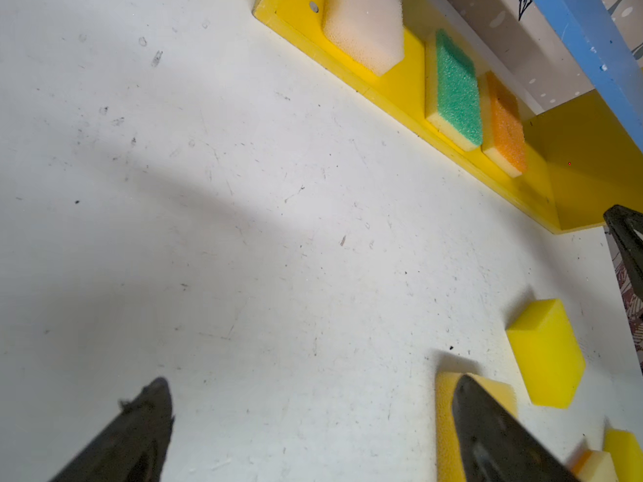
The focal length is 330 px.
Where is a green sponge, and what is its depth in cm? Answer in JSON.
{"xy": [454, 115], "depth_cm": 32.8}
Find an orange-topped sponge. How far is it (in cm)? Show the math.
Pixel: (503, 131)
Opposite edges: (497, 78), (505, 172)
Size in pixels = √((505 - 497)² + (172 - 78)²) = 94 px
True size ≈ 11.9 cm
Depth = focal length × true size / size in pixels = 330 × 11.9 / 94 = 41.8 cm
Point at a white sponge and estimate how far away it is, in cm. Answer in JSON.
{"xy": [363, 17], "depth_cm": 26.4}
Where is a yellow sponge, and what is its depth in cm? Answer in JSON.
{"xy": [542, 338], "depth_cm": 31.5}
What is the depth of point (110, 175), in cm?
15.8
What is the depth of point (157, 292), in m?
0.156
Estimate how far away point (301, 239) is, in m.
0.215
